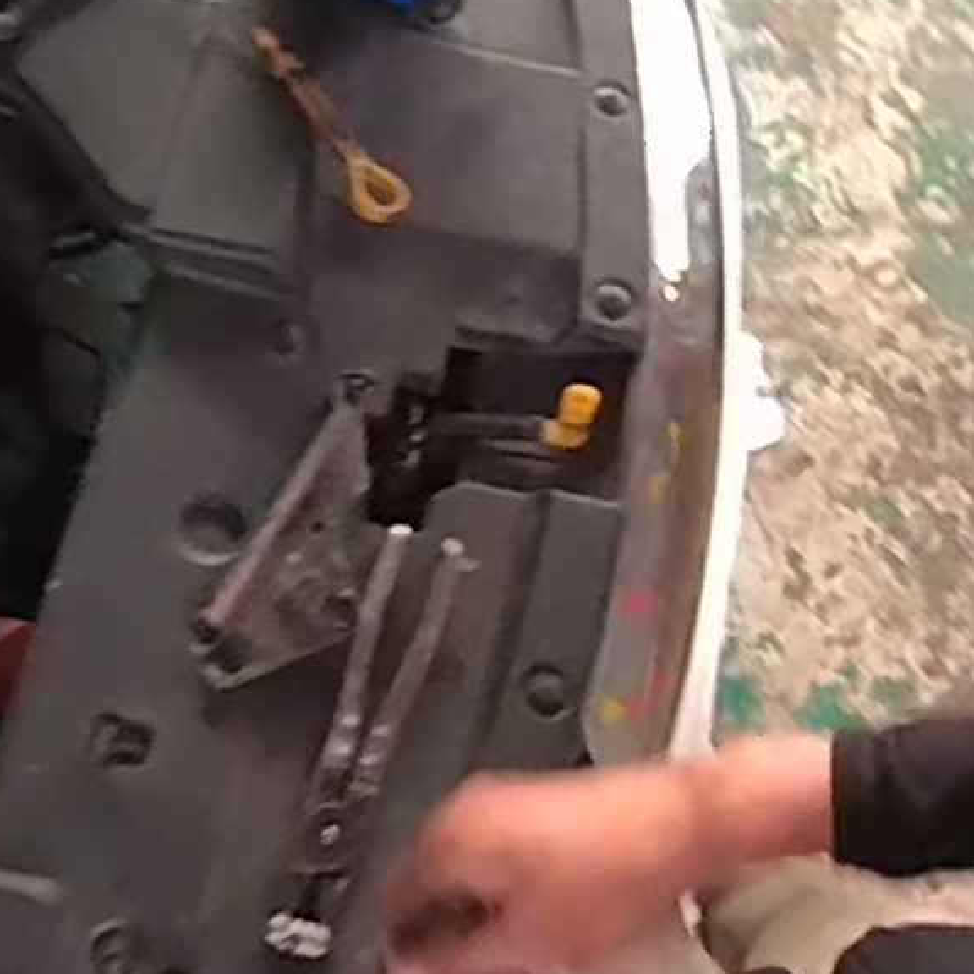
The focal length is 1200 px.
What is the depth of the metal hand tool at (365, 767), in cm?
58.7
